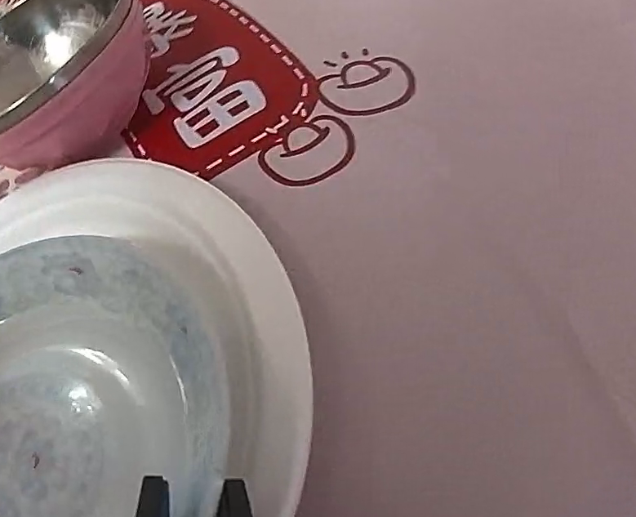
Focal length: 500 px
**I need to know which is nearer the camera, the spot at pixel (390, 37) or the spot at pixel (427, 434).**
the spot at pixel (427, 434)

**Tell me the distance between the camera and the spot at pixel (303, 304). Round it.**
roughly 17 centimetres

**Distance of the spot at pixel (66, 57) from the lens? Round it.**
roughly 23 centimetres

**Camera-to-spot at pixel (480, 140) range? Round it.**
roughly 19 centimetres

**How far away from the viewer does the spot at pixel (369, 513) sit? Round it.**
roughly 13 centimetres

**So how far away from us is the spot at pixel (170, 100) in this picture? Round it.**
roughly 24 centimetres

